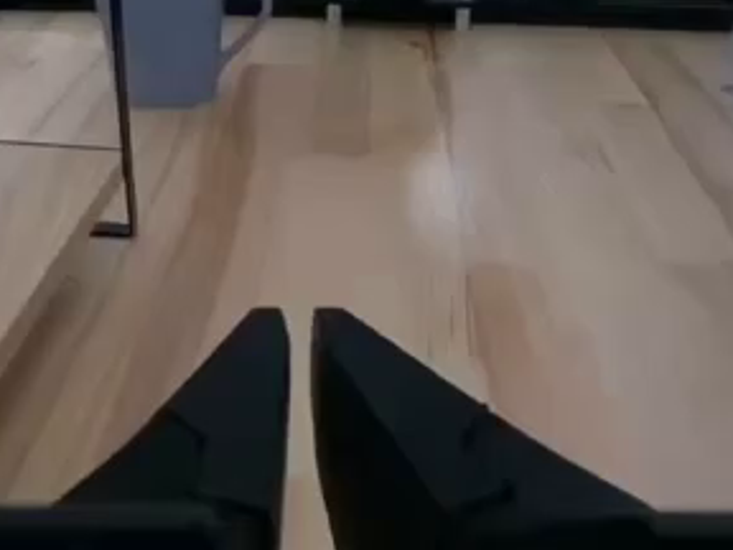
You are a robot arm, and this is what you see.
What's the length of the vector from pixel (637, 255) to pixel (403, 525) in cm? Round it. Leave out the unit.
37

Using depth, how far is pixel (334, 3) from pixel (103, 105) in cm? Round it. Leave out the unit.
26

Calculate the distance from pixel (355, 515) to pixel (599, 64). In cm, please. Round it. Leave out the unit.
61

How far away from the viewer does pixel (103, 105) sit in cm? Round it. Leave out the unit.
53

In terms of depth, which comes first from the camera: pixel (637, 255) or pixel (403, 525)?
pixel (403, 525)

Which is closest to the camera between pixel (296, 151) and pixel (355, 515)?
pixel (355, 515)

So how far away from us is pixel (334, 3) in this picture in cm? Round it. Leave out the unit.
71

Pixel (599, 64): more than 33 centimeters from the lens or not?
yes

